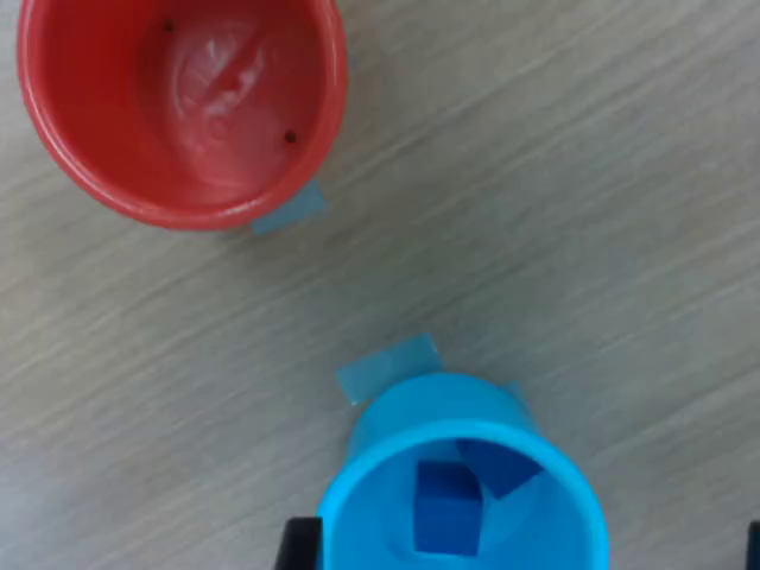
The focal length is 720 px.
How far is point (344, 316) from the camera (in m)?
0.304
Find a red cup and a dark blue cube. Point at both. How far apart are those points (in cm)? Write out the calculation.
Red cup: at (191, 112), depth: about 28.0 cm
Dark blue cube: at (500, 468), depth: about 28.2 cm
Difference in the image plane: about 18.2 cm
Depth difference = 28.2 - 28.0 = 0.2 cm
Distance = sqrt(difference in the image plane^2 + depth difference^2) = sqrt(18.2^2 + 0.2^2) = 18.2 cm
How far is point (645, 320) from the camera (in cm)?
30.3
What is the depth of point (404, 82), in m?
0.283
